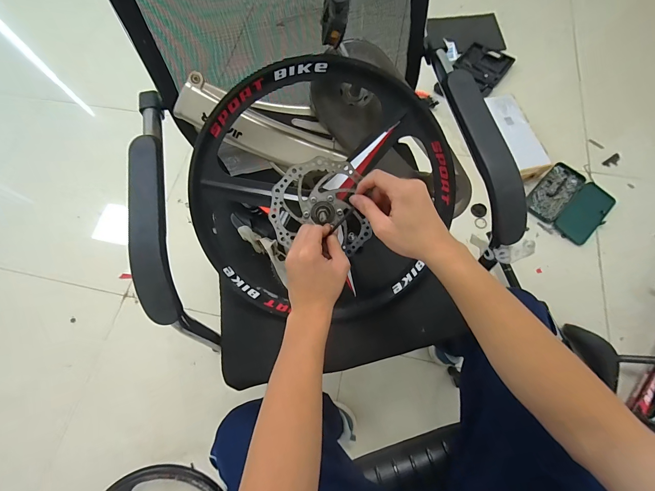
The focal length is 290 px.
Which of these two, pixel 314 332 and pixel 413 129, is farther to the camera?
pixel 413 129

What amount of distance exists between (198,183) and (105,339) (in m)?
0.890

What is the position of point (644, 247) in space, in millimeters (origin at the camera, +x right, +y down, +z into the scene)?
(1073, 8, 995)

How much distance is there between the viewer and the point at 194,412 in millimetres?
930

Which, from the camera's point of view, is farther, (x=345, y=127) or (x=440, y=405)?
(x=440, y=405)

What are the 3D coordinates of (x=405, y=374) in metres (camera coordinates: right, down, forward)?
(0.247, 0.412, 0.934)

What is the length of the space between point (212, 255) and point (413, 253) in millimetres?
325

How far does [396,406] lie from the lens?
2.950ft

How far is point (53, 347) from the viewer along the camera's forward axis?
1.021 metres

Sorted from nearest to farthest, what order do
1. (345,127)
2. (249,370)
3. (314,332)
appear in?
(314,332) < (345,127) < (249,370)

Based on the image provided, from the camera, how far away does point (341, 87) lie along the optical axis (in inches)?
18.26

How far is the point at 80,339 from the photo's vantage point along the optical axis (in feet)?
3.339

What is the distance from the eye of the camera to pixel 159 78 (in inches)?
18.24

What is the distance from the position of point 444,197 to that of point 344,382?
0.682m

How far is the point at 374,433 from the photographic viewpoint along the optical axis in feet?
2.792

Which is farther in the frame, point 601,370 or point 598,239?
point 598,239

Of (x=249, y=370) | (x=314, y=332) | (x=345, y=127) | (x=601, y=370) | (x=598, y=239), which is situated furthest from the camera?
(x=598, y=239)

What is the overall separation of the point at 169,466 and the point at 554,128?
1.759 meters

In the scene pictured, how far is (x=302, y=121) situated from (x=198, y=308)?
824 millimetres

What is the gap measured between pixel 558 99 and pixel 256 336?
1443mm

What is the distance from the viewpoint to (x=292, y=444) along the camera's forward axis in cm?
26.3

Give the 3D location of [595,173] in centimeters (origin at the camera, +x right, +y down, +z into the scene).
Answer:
(99.0, -26.4, 108.5)

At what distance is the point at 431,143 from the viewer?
0.443 meters
